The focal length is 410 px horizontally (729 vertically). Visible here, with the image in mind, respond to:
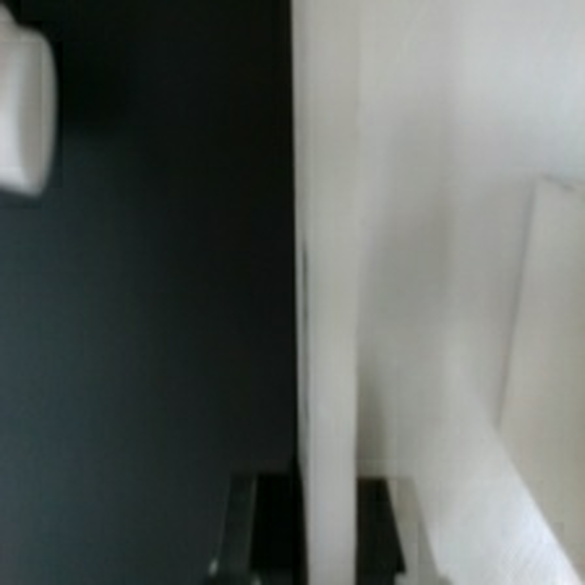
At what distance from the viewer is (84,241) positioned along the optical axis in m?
0.11

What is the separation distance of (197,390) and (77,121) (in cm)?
5.3

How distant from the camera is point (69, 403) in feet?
0.39

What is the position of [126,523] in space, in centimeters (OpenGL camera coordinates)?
(-5.2, -4.1, -12.7)

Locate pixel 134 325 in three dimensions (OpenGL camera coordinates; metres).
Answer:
(-0.047, -0.006, -0.119)

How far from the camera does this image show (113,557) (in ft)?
0.42

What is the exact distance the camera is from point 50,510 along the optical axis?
123mm

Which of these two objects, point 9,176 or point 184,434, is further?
point 184,434

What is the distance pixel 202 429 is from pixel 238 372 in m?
0.01

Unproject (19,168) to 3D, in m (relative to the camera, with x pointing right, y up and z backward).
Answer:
(-0.061, 0.015, -0.091)

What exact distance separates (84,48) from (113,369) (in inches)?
1.97

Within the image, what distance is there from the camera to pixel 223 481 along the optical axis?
0.424 ft

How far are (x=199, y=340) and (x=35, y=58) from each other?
0.186 feet

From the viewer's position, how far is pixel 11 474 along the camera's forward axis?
120 mm

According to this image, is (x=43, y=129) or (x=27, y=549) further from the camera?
(x=27, y=549)

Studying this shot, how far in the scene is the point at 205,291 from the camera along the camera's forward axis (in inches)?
4.76

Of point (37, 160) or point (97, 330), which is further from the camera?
point (97, 330)

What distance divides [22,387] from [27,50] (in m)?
0.06

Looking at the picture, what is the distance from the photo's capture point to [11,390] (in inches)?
4.59

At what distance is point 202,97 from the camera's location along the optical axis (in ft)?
0.38

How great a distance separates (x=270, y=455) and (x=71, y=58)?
0.276 ft
